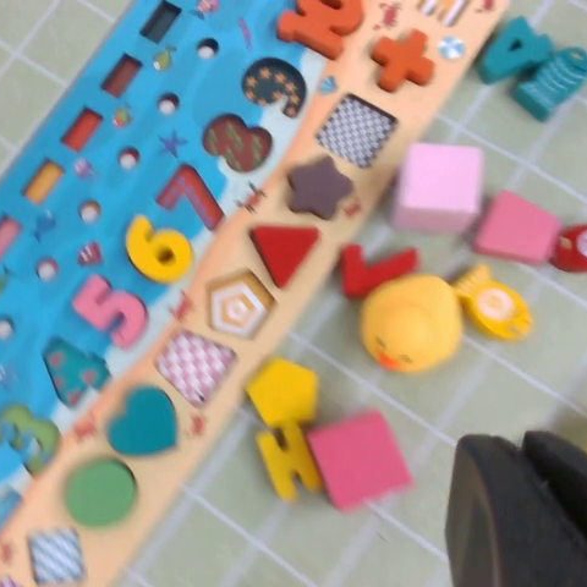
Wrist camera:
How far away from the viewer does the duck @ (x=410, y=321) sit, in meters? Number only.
0.352
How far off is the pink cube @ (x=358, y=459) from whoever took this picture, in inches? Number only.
13.3
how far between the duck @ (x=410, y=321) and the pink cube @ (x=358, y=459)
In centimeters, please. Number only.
6.9
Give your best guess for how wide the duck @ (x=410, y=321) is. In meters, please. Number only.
0.049
